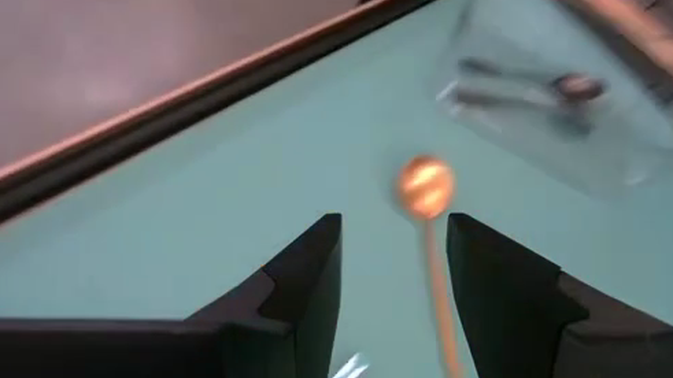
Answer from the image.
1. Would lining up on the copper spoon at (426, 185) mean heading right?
Yes
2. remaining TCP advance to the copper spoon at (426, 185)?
The copper spoon at (426, 185) is 247 mm ahead.
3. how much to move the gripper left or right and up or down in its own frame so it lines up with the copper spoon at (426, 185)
Move the gripper 52 mm right and 98 mm down.
